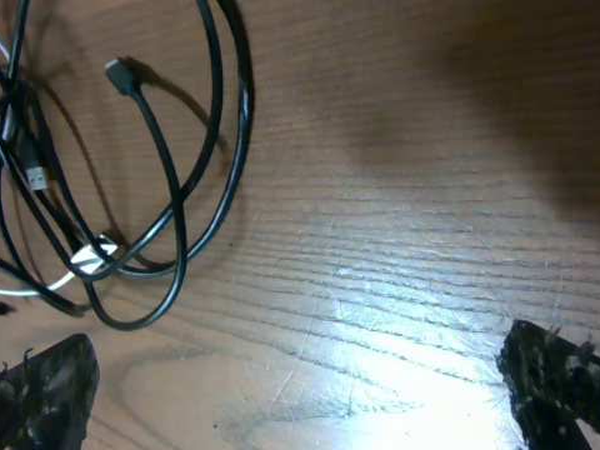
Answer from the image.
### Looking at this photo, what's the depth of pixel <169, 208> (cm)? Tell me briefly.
The depth of pixel <169, 208> is 19.9 cm.

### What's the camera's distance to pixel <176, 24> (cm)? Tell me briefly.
The camera sees pixel <176, 24> at a depth of 18.5 cm.

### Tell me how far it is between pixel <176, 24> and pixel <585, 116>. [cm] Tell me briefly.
Pixel <176, 24> and pixel <585, 116> are 16.8 cm apart.

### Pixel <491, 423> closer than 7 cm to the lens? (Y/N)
N.

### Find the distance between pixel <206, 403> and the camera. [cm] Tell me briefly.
From where the picture was taken, pixel <206, 403> is about 21.9 cm away.

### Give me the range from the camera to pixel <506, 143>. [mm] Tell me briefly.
The camera is separated from pixel <506, 143> by 135 mm.

